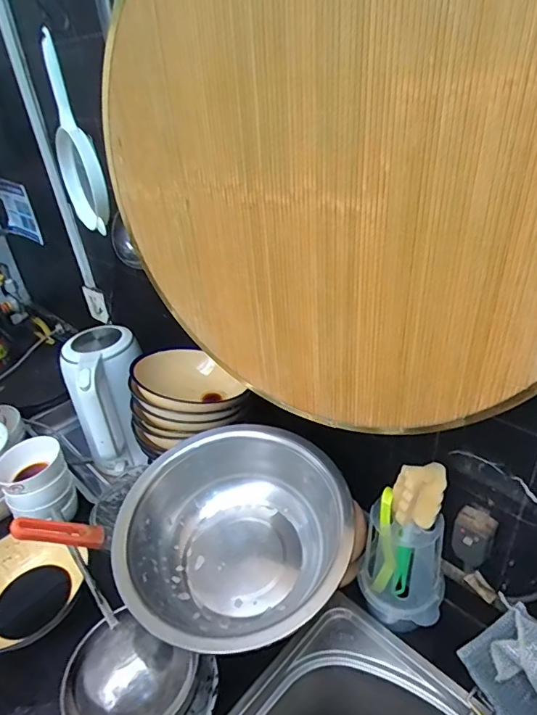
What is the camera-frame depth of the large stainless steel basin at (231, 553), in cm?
59.7
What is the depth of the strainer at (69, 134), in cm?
58.3
